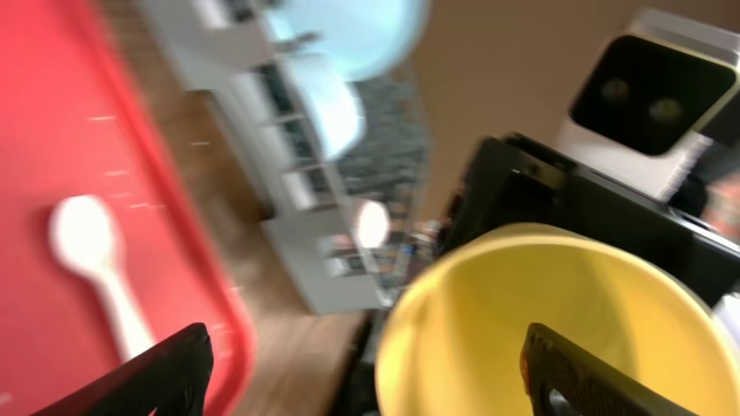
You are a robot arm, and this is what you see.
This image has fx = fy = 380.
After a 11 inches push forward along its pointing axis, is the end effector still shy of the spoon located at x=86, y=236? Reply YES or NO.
NO
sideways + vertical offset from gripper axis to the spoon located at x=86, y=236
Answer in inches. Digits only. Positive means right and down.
-7.1, 1.9
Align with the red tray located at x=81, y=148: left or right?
left
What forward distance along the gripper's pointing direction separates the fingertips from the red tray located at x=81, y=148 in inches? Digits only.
6.7
